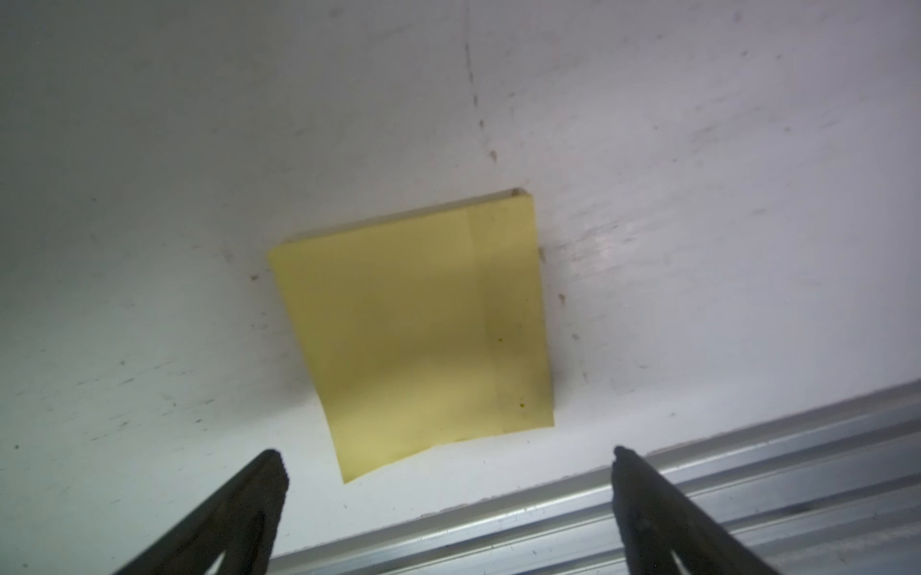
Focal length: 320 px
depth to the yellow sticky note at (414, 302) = 10.3 centimetres
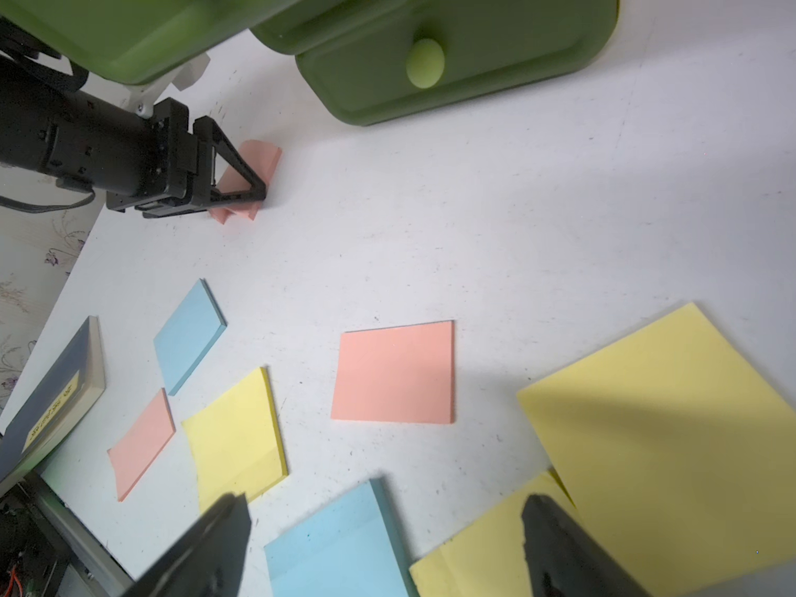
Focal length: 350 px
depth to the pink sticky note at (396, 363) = 20.6 centimetres
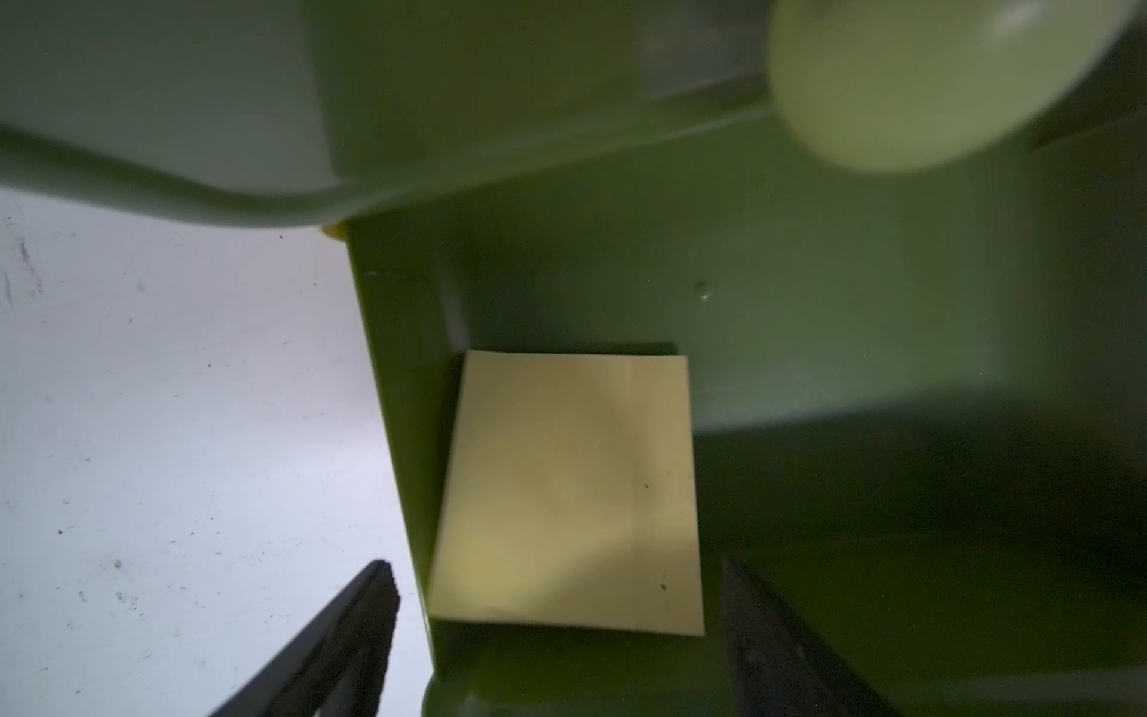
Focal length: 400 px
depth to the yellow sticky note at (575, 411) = 13.1 centimetres
